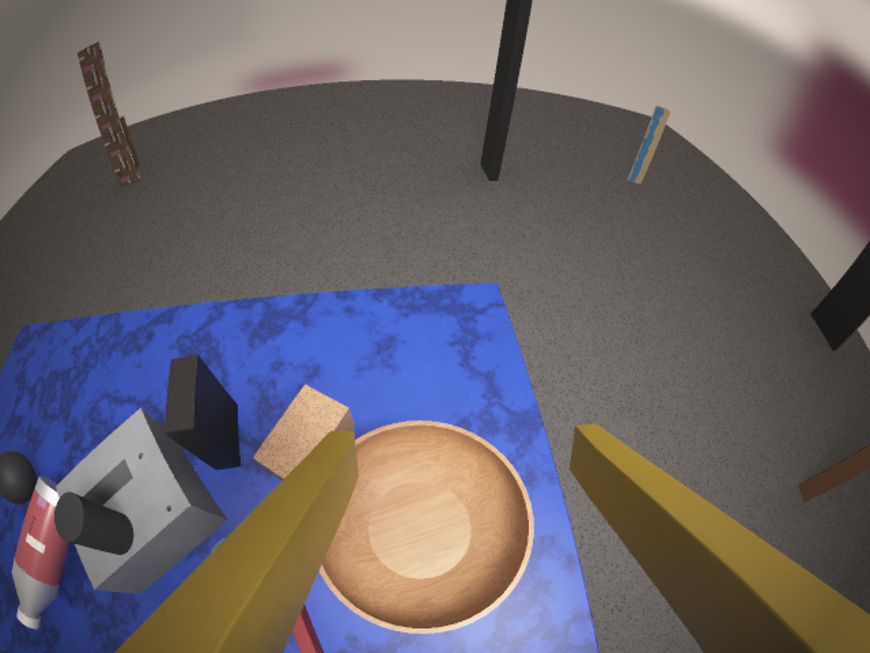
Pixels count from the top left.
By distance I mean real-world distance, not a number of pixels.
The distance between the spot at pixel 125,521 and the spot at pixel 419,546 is 0.250 m.
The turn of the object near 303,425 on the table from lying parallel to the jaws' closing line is 64 deg.
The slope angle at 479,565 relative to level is 32 deg.
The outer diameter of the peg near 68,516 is 0.037 m.
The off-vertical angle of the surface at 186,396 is 88 deg.
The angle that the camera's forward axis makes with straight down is 38 deg.
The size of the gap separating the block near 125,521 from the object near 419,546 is 0.094 m.
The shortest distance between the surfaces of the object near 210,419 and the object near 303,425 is 0.031 m.
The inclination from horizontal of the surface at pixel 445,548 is 0 deg.
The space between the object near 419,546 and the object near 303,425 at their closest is 0.014 m.
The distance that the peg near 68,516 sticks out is 0.061 m.
